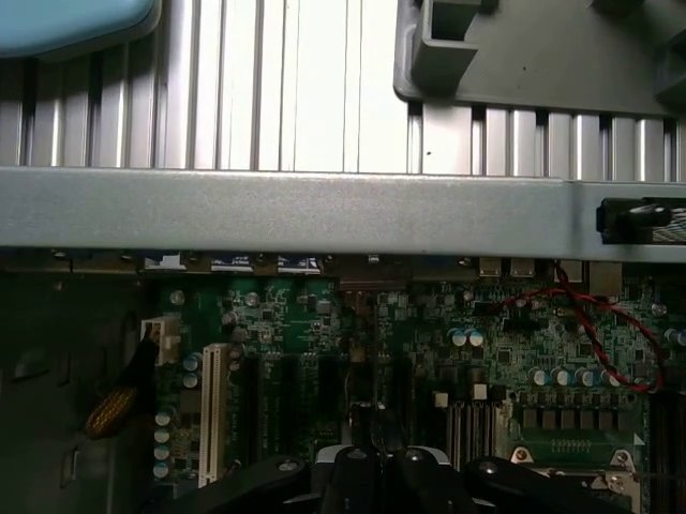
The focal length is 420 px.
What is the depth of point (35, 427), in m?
0.15
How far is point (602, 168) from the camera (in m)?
0.26
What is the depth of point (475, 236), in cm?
8.6
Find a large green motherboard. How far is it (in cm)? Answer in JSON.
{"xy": [479, 377], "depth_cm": 23.2}
